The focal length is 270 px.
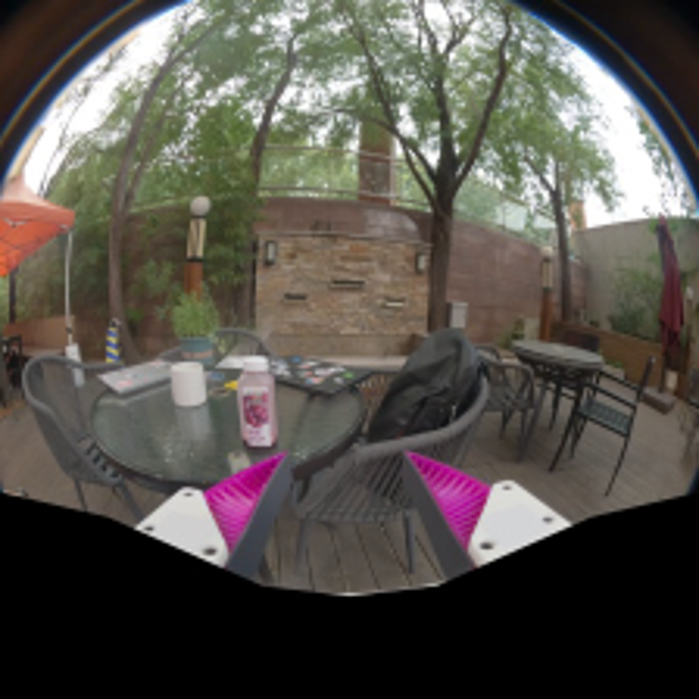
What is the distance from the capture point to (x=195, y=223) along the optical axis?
242.7 cm

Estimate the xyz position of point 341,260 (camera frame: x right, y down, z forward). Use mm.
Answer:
(-127, -1168, 3531)

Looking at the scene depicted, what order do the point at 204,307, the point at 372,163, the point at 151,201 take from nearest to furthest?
the point at 204,307, the point at 151,201, the point at 372,163

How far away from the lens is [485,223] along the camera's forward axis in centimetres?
385.9

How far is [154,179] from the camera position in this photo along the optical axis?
2.27 m

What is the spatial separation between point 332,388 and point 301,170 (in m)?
3.52

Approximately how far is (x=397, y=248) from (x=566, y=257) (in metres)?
3.63

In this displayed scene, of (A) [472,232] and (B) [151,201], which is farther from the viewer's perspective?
(A) [472,232]

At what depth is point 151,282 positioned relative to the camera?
2.65m

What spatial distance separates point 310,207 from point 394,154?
1.59m

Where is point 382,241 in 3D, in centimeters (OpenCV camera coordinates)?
(43.6, -148.3, 360.9)

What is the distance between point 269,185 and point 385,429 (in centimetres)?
351.0

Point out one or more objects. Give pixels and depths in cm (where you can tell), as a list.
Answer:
- brick wall (338, 276): 356.4 cm
- red umbrella (26, 226)
- clear bottle (257, 400)
- white cup (188, 385): 55.8 cm
- dark bag (422, 391): 71.0 cm
- round glass patio table (141, 444)

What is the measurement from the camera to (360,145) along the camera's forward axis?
3.16m

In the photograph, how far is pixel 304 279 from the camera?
3463mm

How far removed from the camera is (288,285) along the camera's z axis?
3.43 m

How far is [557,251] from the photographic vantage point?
13.293 ft

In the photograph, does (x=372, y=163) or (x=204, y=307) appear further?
(x=372, y=163)
